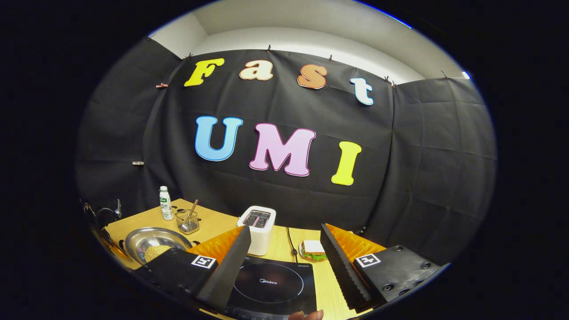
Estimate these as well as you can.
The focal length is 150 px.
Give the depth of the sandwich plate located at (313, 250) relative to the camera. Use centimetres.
about 45.9 cm
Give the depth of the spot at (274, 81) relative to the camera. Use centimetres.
about 88.9 cm
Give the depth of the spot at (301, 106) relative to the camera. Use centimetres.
about 89.2 cm
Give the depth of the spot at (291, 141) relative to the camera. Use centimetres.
about 87.9 cm
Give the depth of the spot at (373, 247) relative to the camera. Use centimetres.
about 7.5 cm
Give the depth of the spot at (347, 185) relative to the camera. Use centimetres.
about 89.6 cm
